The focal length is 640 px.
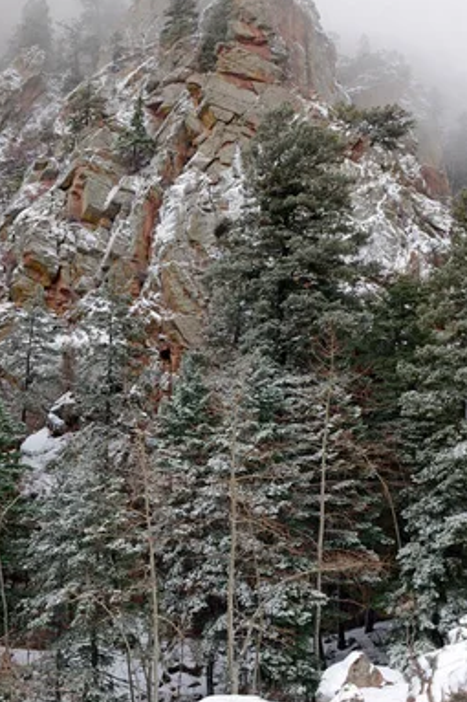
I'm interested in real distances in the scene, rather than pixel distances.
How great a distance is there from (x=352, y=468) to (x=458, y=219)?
13123mm

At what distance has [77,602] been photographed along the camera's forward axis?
57.6ft

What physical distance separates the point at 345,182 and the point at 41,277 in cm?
2243

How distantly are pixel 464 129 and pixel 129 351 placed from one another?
66803 mm

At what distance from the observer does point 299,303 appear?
2040 cm

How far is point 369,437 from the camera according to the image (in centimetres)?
2111

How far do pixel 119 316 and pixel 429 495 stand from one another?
16365mm

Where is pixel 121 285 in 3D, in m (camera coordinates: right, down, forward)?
(-6.42, -3.78, 36.68)

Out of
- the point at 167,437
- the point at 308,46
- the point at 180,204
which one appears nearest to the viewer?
the point at 167,437

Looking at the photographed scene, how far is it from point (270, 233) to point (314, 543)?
10221 millimetres

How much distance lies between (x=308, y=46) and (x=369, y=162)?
2136 centimetres

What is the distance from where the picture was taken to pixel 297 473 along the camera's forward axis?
17344 millimetres

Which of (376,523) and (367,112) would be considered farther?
(367,112)

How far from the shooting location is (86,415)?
29.0 metres

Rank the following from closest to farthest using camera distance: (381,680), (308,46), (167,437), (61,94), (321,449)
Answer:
1. (381,680)
2. (321,449)
3. (167,437)
4. (308,46)
5. (61,94)

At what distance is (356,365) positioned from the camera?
73.5 ft

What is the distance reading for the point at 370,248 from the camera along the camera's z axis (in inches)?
1365

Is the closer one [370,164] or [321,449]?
[321,449]

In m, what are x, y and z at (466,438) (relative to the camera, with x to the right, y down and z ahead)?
(6.49, 2.46, 18.37)

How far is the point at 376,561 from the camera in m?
17.1

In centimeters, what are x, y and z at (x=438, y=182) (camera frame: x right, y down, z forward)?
(1835, -1512, 5887)

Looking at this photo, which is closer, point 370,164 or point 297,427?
point 297,427

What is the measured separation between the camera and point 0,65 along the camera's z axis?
2959 inches
